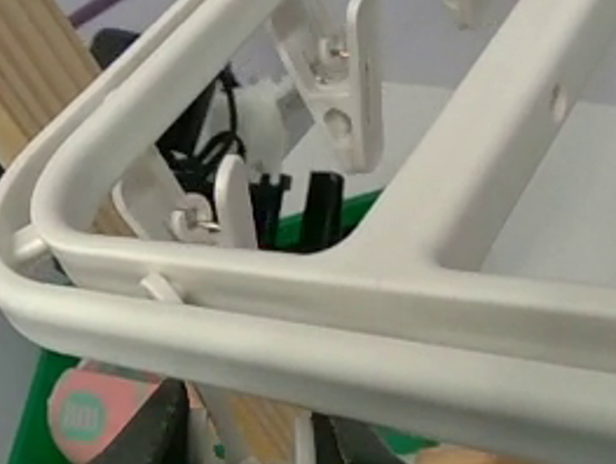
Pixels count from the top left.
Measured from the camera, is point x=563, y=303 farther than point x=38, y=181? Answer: no
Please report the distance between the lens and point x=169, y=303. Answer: about 0.130 m
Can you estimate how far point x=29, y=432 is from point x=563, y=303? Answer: about 0.748 m
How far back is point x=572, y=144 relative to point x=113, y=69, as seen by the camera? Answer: about 0.657 m
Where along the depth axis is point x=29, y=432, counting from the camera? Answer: about 0.779 m
